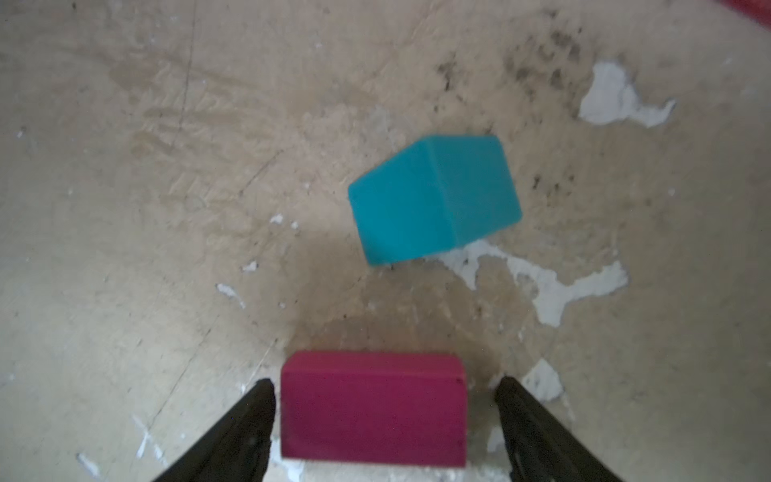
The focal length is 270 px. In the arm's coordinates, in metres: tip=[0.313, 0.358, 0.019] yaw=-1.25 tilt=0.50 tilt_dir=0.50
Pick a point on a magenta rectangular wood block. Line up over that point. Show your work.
Magenta rectangular wood block: pixel (374, 409)
Where the gripper would land: (381, 394)
Error right in the image: about -0.002 m
Error up in the image: about 0.000 m
Image right, in the arm's axes = (cos(yaw), sin(yaw)) = (cos(-1.25), sin(-1.25)) = (0.315, -0.949)
Image up, in the arm's axes = (-sin(yaw), cos(yaw)) = (0.949, 0.315)
Move = error right * image right + error up * image up = -0.002 * (0.315, -0.949) + 0.000 * (0.949, 0.315) = (-0.001, 0.002) m
Target = tip + move = (0.313, 0.358) + (-0.001, 0.002) = (0.312, 0.360) m
Length of the move = sqrt((-0.001)^2 + 0.002^2) = 0.002 m
Lined up before moving (within 0.02 m)? 0.002 < 0.02, so yes
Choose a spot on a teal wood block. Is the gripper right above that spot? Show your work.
Teal wood block: pixel (434, 196)
Where the gripper would land: (381, 394)
Error right in the image: about 0.016 m
Error up in the image: about 0.060 m
Image right, in the arm's axes = (cos(yaw), sin(yaw)) = (cos(-1.25), sin(-1.25)) = (0.315, -0.949)
Image up, in the arm's axes = (-sin(yaw), cos(yaw)) = (0.949, 0.315)
Move = error right * image right + error up * image up = 0.016 * (0.315, -0.949) + 0.060 * (0.949, 0.315) = (0.062, 0.004) m
Target = tip + move = (0.313, 0.358) + (0.062, 0.004) = (0.375, 0.362) m
Length of the move = sqrt(0.062^2 + 0.004^2) = 0.062 m
Lined up (within 0.02 m)? 0.062 >= 0.02, so no
